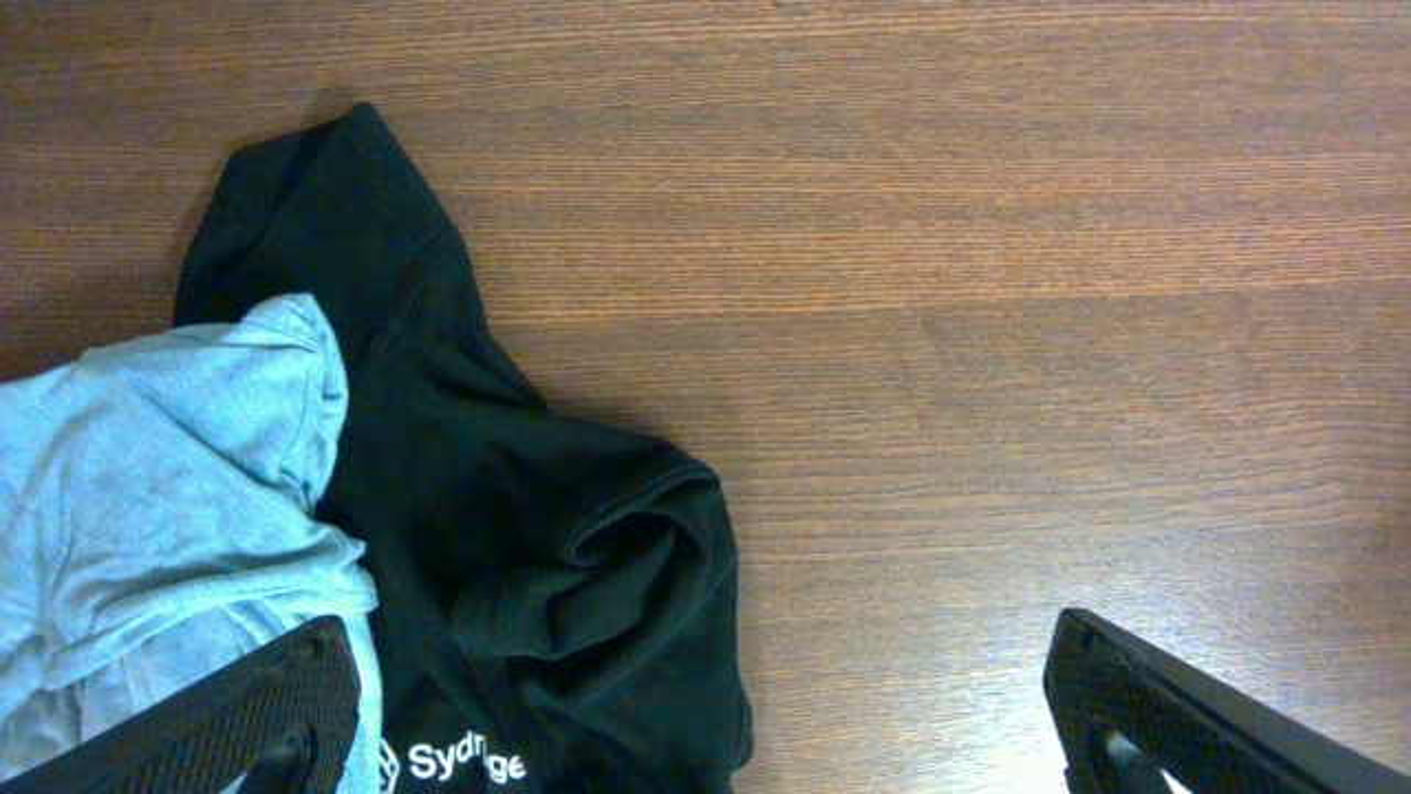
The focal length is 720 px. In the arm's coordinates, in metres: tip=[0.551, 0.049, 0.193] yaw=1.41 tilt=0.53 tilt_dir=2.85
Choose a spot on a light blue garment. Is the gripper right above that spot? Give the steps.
Light blue garment: pixel (168, 440)
Going straight down, the gripper lands at: (669, 520)
Error right in the picture ≈ -0.167 m
Error up in the picture ≈ 0.028 m
Picture right, in the arm's axes = (cos(yaw), sin(yaw)) = (cos(1.41), sin(1.41)) = (0.160, 0.987)
Picture up, in the arm's axes = (-sin(yaw), cos(yaw)) = (-0.987, 0.160)
Move = error right × picture right + error up × picture up = -0.167 × (0.160, 0.987) + 0.028 × (-0.987, 0.160) = (-0.054, -0.160) m
New position = tip + move = (0.551, 0.049) + (-0.054, -0.160) = (0.497, -0.111) m
Length of the move = √((-0.054)² + (-0.160)²) = 0.169 m
Lined up (within 0.02 m)? 0.169 ≥ 0.02, so no
